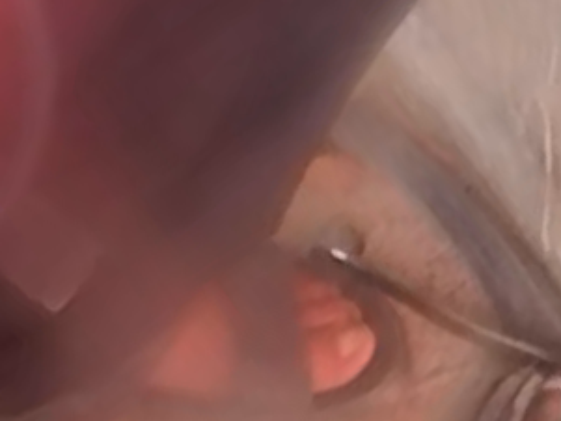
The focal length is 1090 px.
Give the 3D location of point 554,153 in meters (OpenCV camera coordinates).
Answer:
(0.149, -0.031, 0.581)

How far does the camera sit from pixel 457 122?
2.358 ft

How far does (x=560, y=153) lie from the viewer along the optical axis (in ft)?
1.89

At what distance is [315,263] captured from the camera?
0.65 meters

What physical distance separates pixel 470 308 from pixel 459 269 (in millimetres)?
27

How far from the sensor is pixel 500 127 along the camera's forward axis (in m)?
0.65

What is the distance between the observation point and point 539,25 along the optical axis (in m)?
0.54

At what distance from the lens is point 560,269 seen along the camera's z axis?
632mm

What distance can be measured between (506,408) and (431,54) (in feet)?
0.85

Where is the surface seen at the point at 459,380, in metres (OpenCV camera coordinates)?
(0.100, 0.095, 0.605)

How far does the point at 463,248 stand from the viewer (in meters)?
0.66

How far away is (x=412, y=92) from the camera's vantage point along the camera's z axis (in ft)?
2.50

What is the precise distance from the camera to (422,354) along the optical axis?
2.036 feet

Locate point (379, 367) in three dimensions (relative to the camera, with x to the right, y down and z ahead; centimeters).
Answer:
(5.4, 8.5, 59.2)

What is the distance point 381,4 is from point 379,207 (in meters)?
0.28
